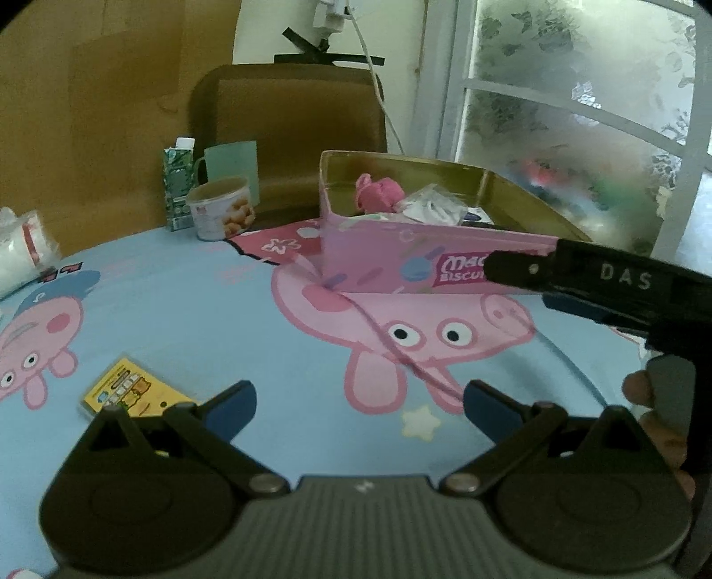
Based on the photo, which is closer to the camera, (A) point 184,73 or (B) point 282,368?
(B) point 282,368

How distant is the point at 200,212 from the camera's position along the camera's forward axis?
13.58 inches

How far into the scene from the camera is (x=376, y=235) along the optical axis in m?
0.265

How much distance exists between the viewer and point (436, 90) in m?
0.595

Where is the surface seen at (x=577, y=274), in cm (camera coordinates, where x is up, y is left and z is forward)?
(1.3, -8.8, 11.7)

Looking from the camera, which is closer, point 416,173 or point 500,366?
point 500,366

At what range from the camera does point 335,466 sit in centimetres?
16.3

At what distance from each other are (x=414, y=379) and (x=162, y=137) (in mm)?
485

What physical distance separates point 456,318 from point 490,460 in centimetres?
21.9

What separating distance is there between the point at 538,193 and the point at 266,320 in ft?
1.822

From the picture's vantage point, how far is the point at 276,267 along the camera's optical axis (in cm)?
30.8

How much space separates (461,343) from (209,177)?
403 millimetres

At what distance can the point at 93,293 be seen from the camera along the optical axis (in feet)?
0.843

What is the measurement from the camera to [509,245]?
0.284 m

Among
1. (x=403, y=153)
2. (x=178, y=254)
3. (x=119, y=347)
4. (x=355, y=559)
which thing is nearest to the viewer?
(x=355, y=559)

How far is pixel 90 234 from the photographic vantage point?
0.371 meters

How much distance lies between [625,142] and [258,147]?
1.982ft

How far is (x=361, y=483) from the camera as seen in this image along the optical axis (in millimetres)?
59

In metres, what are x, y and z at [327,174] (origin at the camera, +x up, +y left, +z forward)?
(0.214, 0.062, 0.504)

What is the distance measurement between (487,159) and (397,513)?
705 millimetres

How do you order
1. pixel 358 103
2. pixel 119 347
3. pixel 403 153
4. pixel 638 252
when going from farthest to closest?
pixel 403 153 > pixel 358 103 > pixel 638 252 > pixel 119 347

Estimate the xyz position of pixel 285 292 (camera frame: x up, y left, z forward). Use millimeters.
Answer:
(12, 69, 277)

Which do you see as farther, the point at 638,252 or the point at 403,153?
the point at 403,153
